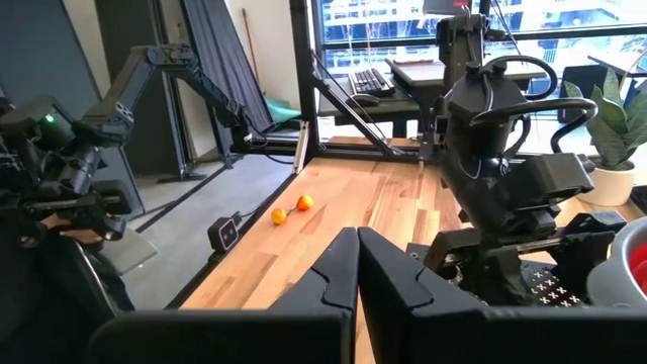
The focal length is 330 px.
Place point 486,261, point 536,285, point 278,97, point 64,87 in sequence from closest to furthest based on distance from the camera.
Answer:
point 486,261, point 536,285, point 64,87, point 278,97

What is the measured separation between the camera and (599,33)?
3.00 m

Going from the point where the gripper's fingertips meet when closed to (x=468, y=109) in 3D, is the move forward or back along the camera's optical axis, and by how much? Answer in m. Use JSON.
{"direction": "forward", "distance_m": 0.182}

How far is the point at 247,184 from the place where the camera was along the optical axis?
2.72 m

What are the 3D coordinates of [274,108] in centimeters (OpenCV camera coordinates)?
(-64.6, -85.0, 382.7)

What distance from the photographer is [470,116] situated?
0.957 ft

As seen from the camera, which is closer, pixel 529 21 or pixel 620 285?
pixel 620 285

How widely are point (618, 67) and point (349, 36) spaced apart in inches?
95.96

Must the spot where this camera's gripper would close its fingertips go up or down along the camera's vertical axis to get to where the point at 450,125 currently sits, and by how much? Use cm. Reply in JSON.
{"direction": "up", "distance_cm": 7.2}

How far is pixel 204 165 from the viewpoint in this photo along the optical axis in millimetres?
3151

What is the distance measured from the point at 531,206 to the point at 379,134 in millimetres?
646

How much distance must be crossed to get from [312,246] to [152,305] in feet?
4.50

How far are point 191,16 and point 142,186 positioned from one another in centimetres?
149.6

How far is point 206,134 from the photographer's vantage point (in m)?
3.25

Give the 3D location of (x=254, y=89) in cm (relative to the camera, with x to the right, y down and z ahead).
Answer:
(-81.8, -99.6, 354.1)

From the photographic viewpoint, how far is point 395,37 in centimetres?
351.9

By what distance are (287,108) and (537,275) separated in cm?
383.6

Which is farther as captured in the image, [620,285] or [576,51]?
[576,51]

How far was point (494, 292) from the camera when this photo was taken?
0.27 metres

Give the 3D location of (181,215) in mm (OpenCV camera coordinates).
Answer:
(-1058, 248, 2322)

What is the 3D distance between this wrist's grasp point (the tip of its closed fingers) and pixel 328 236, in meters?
0.52

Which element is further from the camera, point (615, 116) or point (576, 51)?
point (576, 51)

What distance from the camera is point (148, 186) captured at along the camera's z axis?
2.82 m

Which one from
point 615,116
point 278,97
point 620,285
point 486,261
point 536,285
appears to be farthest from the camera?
point 278,97

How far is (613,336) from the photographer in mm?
35

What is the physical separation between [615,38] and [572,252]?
3.88 metres

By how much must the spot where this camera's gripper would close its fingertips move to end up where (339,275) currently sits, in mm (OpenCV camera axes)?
(-8, 2, -39)
